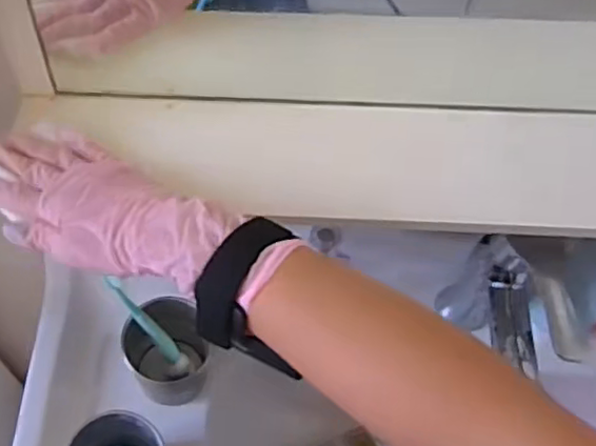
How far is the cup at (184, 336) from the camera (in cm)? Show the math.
Edge pixels: (166, 297), (166, 406)
True span ≈ 9.7 cm
Span in pixels = 406 - 297 = 109 px
Focal length ≈ 660 px
Distance from the camera = focal length * true span / span in pixels = 660 * 9.7 / 109 = 58.7 cm
